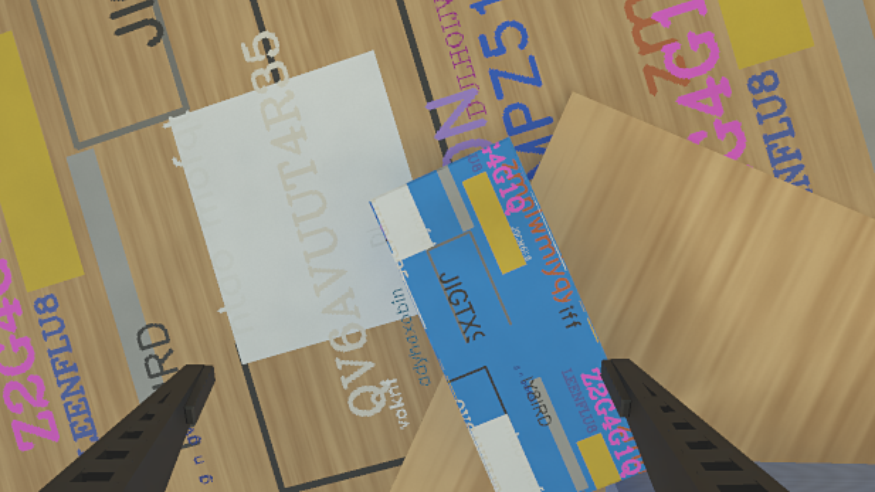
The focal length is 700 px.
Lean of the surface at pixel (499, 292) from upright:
90°
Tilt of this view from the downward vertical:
6°
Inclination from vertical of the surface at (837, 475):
0°
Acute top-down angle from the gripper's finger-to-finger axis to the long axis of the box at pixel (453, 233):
67°
